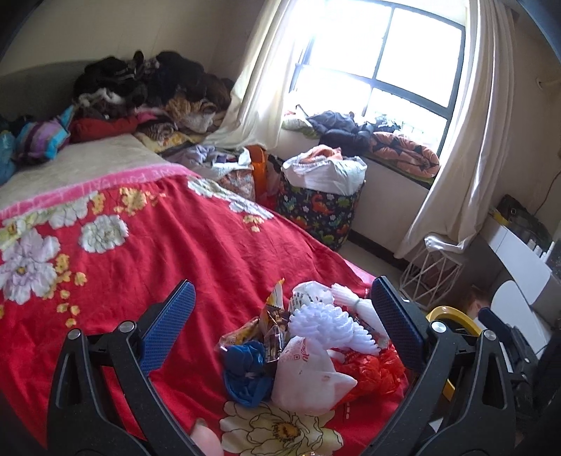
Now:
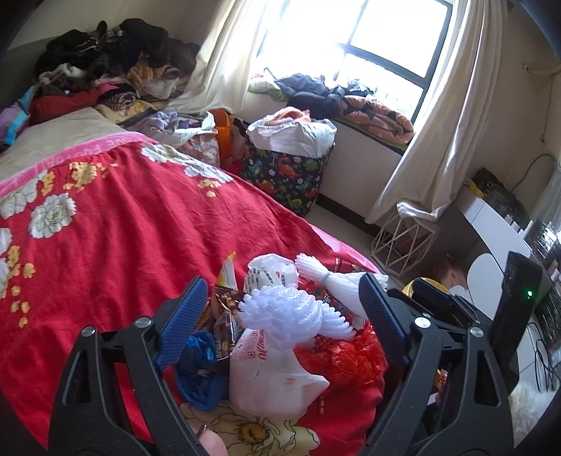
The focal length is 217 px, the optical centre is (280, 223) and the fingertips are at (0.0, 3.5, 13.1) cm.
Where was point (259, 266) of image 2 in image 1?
[303, 290]
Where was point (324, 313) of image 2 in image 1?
[355, 328]
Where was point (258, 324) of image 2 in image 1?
[305, 331]
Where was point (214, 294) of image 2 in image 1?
[265, 312]
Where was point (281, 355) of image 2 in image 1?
[319, 359]
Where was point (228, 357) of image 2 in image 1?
[276, 360]
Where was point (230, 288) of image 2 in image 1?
[278, 307]
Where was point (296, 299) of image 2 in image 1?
[335, 311]
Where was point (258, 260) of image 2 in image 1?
[302, 286]
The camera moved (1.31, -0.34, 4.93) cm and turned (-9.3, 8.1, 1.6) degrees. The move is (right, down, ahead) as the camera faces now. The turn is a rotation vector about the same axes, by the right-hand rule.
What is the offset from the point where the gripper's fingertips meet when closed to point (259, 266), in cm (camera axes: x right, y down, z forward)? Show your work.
Match in image 1: (303, 290)
Lens distortion: too large to triangulate
Depth ≈ 20.6 cm
Right of the camera = (x − centre x) × depth / focal length = (259 − 280) × 20.6 / 217 = -2.0 cm
Down from the camera = (y − centre y) × depth / focal length = (266 − 223) × 20.6 / 217 = 4.1 cm
Offset = (right, down, depth) − fingertips = (-2.0, 4.1, 20.6) − (0.0, 3.5, 13.1) = (-2.0, 0.6, 7.5) cm
Would closing now pinch that exact spot? no
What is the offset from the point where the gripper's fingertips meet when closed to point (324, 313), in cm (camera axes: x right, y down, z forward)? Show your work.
Match in image 1: (355, 328)
Lens distortion: too large to triangulate
Depth ≈ 18.4 cm
Right of the camera ≈ 4.1 cm
Down from the camera ≈ 8.3 cm
Offset = (right, down, depth) − fingertips = (4.1, 8.3, 18.4) − (0.0, 3.5, 13.1) = (4.1, 4.8, 5.3) cm
Would closing now pinch that exact spot? no
